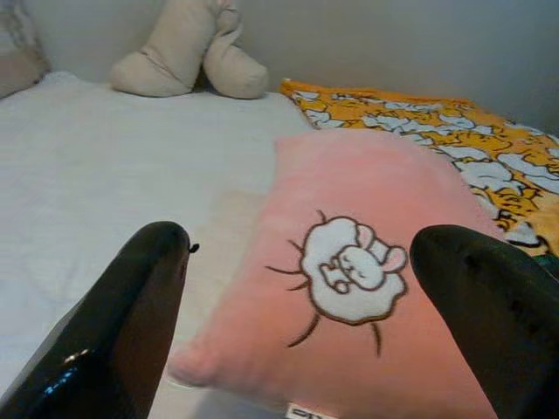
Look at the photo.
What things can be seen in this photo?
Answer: A pink pillow with a cartoon animal on it, an orange and white patterned fabric item, a beige stuffed item, part of another item at the left edge, a white surface and two dark gripper fingers.
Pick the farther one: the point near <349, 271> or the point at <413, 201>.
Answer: point at <413, 201>
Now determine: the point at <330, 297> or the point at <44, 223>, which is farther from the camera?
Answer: point at <44, 223>
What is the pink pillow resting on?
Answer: A white bed-like surface
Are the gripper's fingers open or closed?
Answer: Open
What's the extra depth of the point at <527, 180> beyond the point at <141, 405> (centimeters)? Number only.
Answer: 63.9
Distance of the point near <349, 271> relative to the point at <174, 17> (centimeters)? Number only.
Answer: 102.3
